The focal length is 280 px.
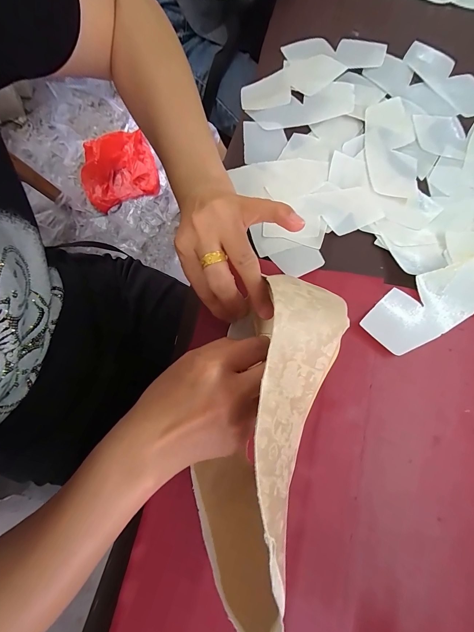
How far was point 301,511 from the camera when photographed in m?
0.221

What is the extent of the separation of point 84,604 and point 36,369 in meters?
0.484

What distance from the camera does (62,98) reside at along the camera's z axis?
124.1 cm

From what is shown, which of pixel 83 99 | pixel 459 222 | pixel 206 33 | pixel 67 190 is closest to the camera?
pixel 459 222

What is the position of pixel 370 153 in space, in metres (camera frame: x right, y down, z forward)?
(0.157, -0.192, 0.349)

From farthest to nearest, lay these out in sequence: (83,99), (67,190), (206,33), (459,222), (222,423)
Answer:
(83,99) → (67,190) → (206,33) → (459,222) → (222,423)

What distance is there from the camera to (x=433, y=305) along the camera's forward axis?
11.01 inches

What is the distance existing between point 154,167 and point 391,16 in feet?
3.107

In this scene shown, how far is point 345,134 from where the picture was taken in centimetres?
35.7

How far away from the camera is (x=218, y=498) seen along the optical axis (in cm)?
21.9

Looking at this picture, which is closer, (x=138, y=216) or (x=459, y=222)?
(x=459, y=222)

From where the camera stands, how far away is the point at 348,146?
1.152 ft

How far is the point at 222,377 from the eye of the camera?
0.575 ft

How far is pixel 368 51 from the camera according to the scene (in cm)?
39.6

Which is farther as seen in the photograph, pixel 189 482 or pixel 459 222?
pixel 459 222

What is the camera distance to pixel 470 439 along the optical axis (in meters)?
0.249

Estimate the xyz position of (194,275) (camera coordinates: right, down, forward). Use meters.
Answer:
(-0.033, -0.030, 0.217)

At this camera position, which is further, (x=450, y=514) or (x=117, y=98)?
(x=117, y=98)

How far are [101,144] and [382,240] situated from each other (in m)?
1.166

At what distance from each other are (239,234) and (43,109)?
159.7 cm

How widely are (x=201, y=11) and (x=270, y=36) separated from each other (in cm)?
17.5

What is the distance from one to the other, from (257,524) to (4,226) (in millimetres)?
316

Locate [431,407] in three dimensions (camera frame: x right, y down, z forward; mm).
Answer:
(174, 84, 255)
